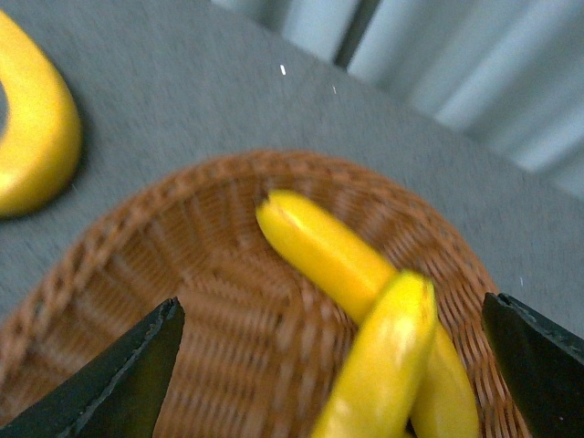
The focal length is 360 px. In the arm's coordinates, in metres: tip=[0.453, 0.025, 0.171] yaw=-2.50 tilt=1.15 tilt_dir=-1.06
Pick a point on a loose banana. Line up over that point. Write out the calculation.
Loose banana: pixel (32, 147)
Spot straight below the gripper: (236, 390)
Offset right in the image ≈ -0.143 m
Offset up in the image ≈ 0.122 m
Image right, in the arm's axes = (cos(yaw), sin(yaw)) = (cos(-2.50), sin(-2.50)) = (-0.801, -0.598)
Image up, in the arm's axes = (-sin(yaw), cos(yaw)) = (0.598, -0.801)
Move = offset right × image right + offset up × image up = -0.143 × (-0.801, -0.598) + 0.122 × (0.598, -0.801) = (0.187, -0.012) m
Goal = tip + move = (0.453, 0.025) + (0.187, -0.012) = (0.640, 0.013) m
Distance to move = √(0.187² + (-0.012)²) = 0.187 m
Lined up before moving (within 0.02 m)? 0.187 ≥ 0.02, so no
